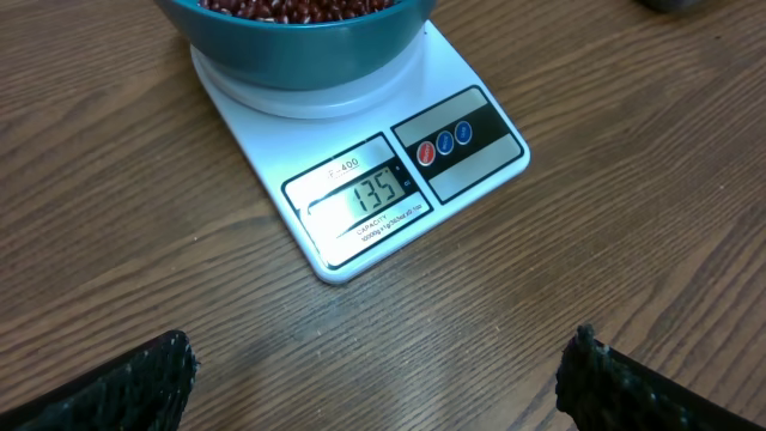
If the gripper were to line up with the blue bowl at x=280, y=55, would it shift left or right? Reply in plain English.

Going by the photo, left.

If the gripper were to line up with the display, would it shift left or right? Reply in plain English.

Going by the photo, left.

How much should the end effector move right or left, up or down, and forward or back to get to the white scale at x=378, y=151? Reply in plain English.

3 mm to the left, 7 mm up and 149 mm forward to reach the white scale.

What vertical offset, in the gripper frame, lies between the blue bowl and the gripper's approach axis? Reply in plain English.

I'd say 61 mm up.

How far ahead of the fingertips, along the gripper's axis, is the display? Reply in plain English.

The display: 130 mm.

How far does the TCP still need to travel forward to reach the level of the blue bowl? Reply in plain English.

The blue bowl: 108 mm.

